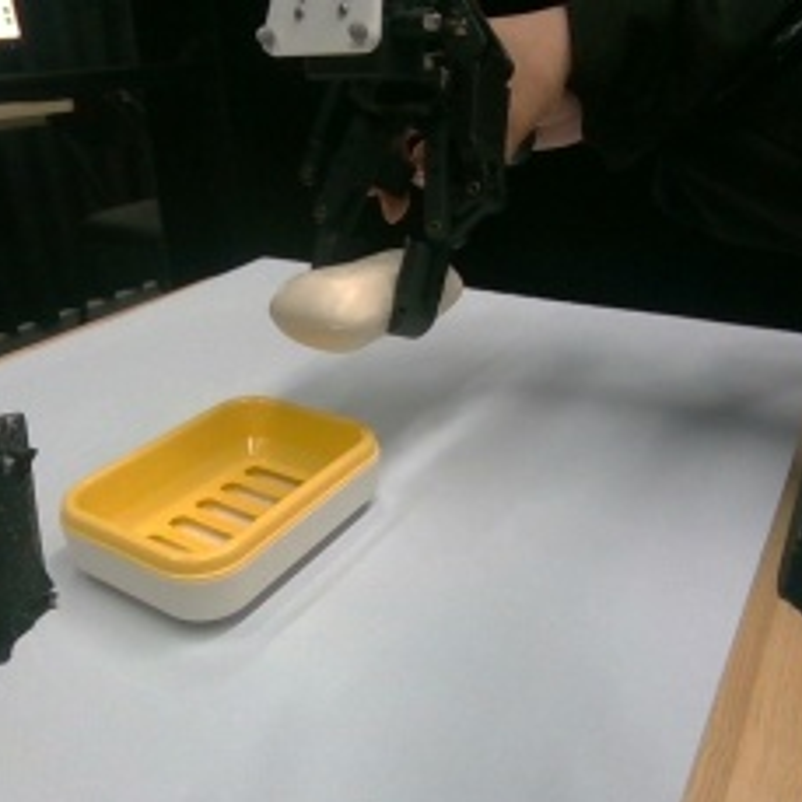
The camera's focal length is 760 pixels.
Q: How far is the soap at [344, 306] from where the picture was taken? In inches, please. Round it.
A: 12
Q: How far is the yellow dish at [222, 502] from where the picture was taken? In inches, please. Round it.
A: 14
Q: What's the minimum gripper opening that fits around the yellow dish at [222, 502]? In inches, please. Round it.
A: 5
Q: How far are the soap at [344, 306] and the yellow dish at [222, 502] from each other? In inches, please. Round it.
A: 5
